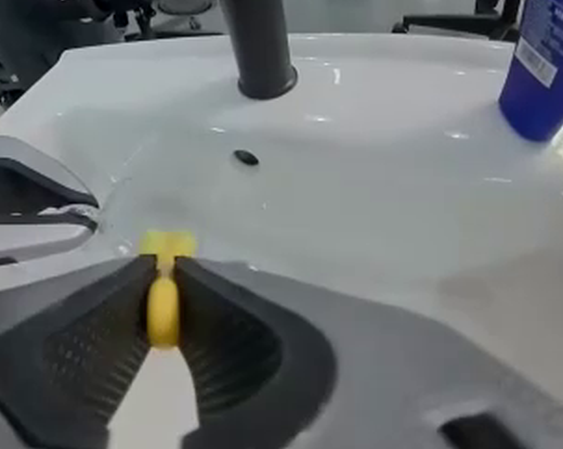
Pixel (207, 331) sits 9.4 cm from the camera.
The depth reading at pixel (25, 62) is 70.8 cm.
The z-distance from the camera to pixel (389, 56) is 20.0 cm.
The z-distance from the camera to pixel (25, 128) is 22.7 cm.
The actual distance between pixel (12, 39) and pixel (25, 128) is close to 104.9 cm.
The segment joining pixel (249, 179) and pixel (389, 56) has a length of 14.5 cm.
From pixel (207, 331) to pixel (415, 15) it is 114.8 cm.
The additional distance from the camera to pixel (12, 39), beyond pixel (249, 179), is 37.6 cm.
